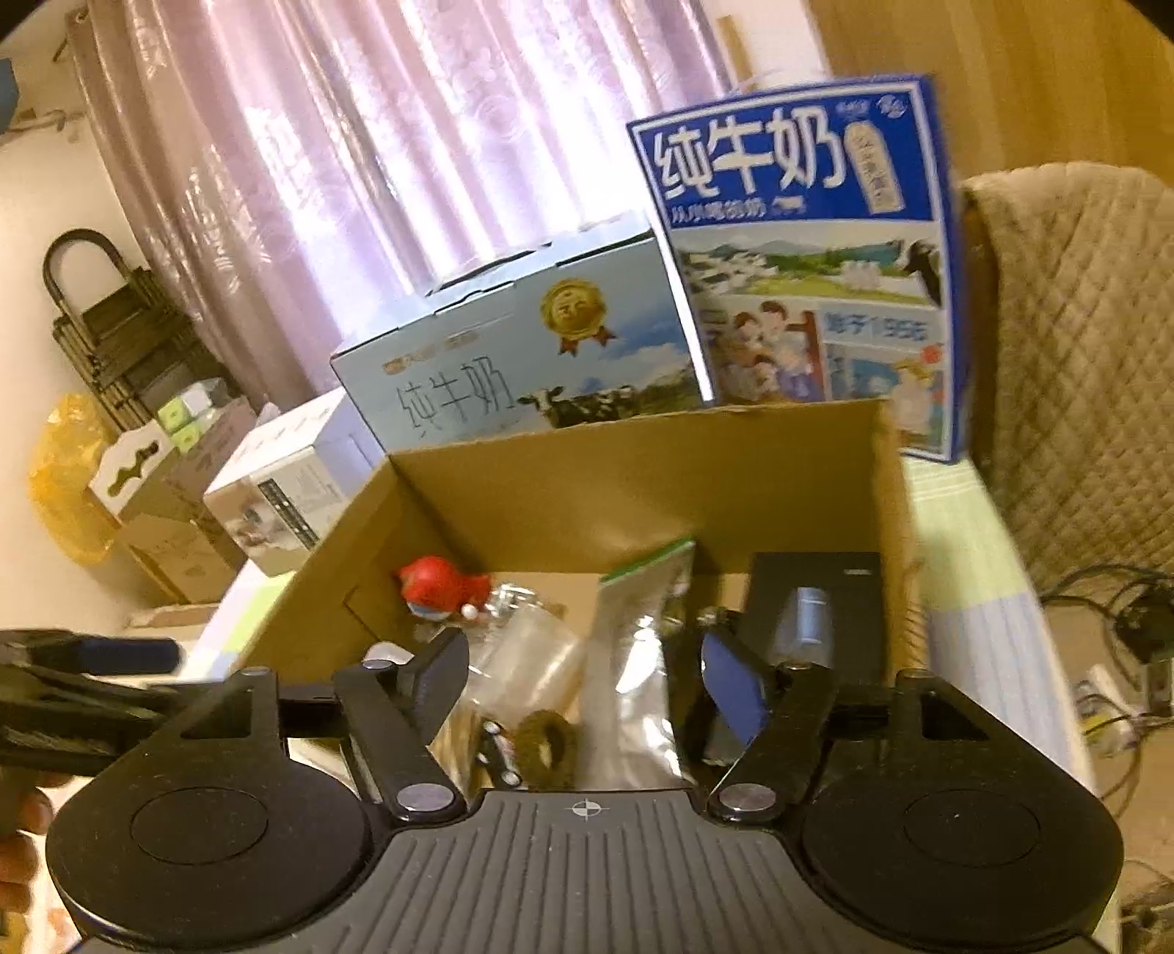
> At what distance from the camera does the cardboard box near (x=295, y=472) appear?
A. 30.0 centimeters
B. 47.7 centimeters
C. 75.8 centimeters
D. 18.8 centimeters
B.
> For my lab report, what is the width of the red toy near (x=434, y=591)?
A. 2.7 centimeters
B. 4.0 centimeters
B.
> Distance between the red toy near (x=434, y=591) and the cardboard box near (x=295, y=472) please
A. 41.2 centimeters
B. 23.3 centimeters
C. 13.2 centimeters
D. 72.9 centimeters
B.
